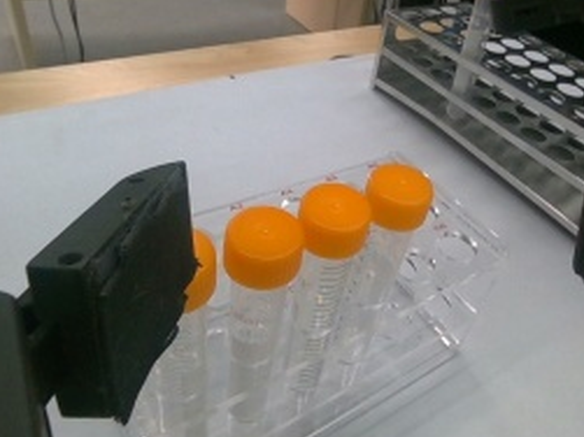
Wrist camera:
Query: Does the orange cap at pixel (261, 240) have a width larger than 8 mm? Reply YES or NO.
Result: YES
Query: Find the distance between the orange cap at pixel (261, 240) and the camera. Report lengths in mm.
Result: about 129 mm
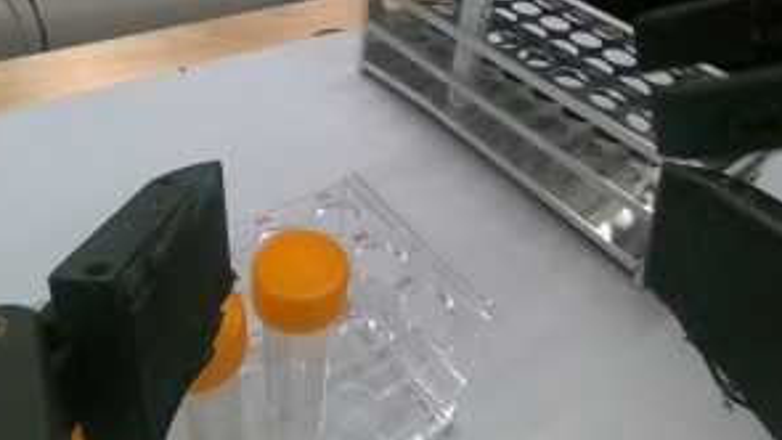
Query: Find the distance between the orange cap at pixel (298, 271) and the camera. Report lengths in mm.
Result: about 120 mm
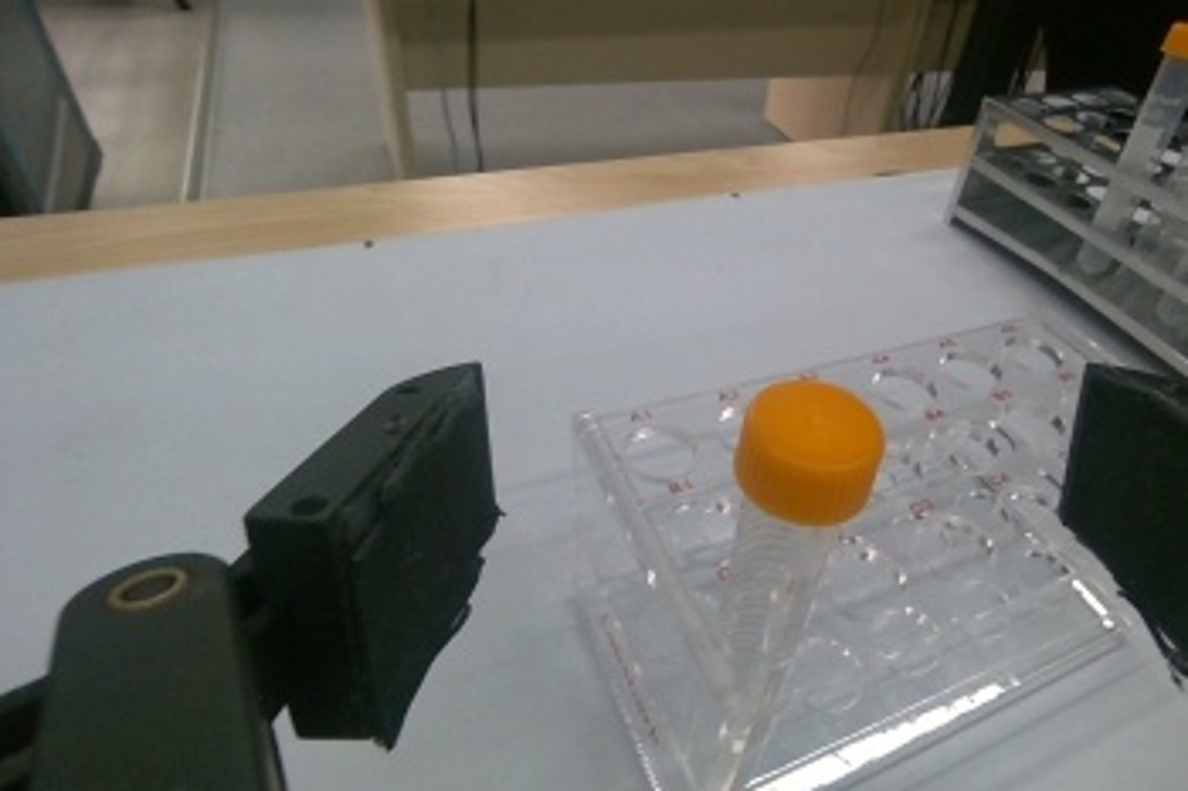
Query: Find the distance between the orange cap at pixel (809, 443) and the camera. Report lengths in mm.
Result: about 105 mm
